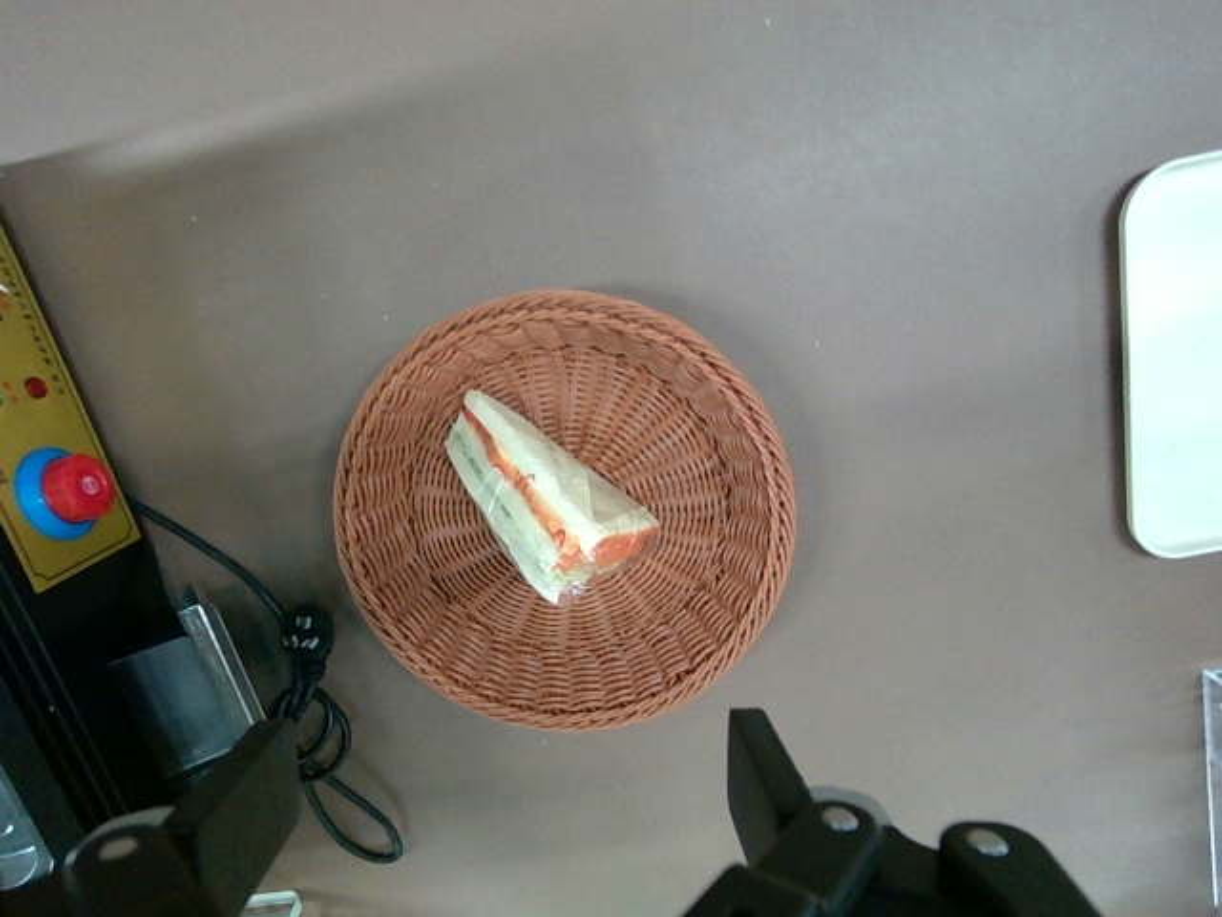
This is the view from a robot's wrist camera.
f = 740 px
width across the round reddish-brown wicker basket seen at 707,575 ... 284 millimetres
sensor-to-red button seen at 58,493 distance ... 432 millimetres
the cream tray seen at 1175,365 → the sandwich seen at 545,493 length ... 427 millimetres
